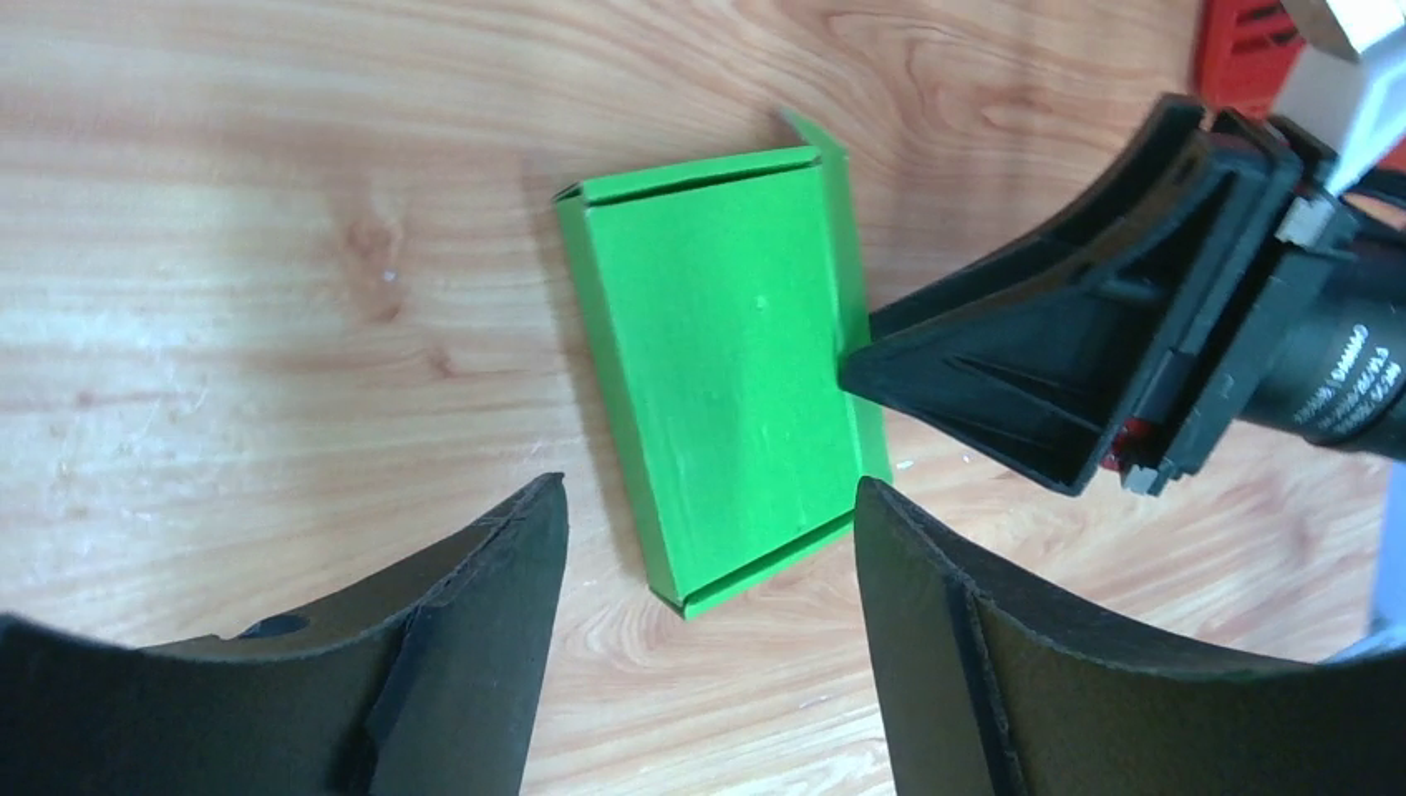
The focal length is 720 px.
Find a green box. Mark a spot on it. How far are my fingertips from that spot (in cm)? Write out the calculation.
Where the fingertips would meet: pixel (709, 489), depth ~ 14.9 cm
Green box: pixel (710, 241), depth ~ 20.8 cm
Forward = object depth - fingertip depth = 20.8 - 14.9 = 5.9 cm
Right of the fingertips ~ 0.0 cm
Down from the fingertips ~ -6.5 cm
Distance = sqrt(forward**2 + right**2 + down**2) = sqrt(5.9**2 + 0.0**2 + (-6.5)**2) = 8.8 cm
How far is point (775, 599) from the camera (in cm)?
27.0
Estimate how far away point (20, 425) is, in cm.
15.4
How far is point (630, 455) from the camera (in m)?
0.213
